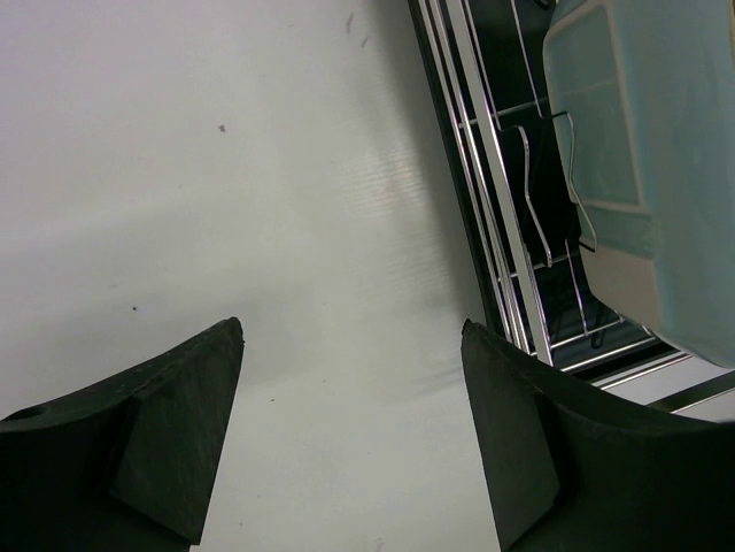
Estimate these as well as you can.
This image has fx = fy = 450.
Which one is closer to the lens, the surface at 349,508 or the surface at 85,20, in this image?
the surface at 85,20
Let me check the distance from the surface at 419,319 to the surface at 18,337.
0.301 meters
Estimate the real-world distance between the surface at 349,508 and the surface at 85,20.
0.421 meters
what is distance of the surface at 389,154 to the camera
0.344 meters
